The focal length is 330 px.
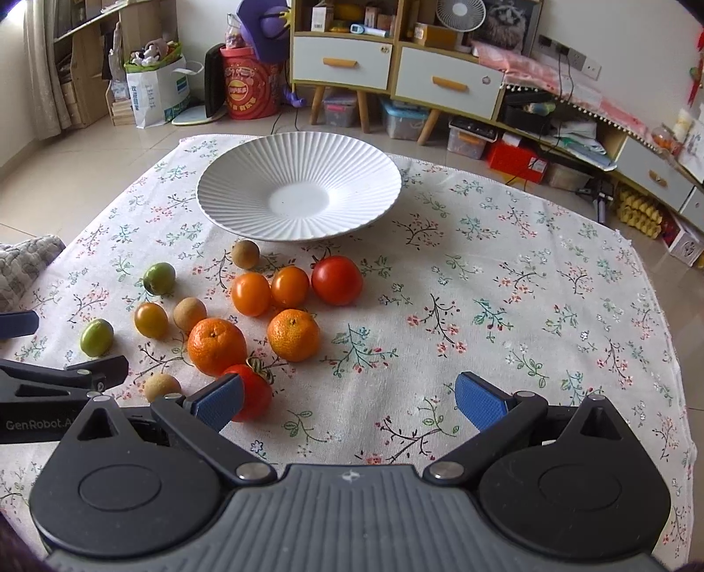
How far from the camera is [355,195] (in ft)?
1.064

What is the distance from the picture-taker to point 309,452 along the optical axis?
19.1 centimetres

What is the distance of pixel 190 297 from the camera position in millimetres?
238

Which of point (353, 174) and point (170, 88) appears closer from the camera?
point (353, 174)

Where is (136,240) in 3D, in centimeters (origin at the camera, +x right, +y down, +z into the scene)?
(-23.2, -6.3, 29.9)

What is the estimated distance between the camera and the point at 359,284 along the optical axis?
0.834 ft

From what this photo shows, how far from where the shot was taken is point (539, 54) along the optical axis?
86.0 centimetres

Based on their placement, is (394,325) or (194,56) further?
(194,56)

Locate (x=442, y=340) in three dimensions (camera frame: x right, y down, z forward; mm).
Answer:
(75, 33, 253)

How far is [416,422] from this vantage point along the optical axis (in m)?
0.211

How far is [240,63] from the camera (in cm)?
100.5

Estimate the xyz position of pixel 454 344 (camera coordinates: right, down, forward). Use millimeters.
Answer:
(85, 36, 252)

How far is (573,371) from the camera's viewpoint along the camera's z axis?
0.236 meters

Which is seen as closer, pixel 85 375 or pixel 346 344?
pixel 85 375

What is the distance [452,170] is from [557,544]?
44.5cm

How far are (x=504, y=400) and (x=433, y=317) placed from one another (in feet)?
0.580

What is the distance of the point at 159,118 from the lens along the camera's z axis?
47.21 inches

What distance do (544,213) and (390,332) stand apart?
30.2cm

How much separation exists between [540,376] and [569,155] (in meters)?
1.147

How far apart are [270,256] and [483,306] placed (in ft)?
0.646

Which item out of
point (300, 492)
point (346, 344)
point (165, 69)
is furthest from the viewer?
point (165, 69)

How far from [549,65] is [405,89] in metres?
0.611

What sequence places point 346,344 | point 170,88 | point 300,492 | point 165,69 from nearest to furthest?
point 300,492, point 346,344, point 165,69, point 170,88
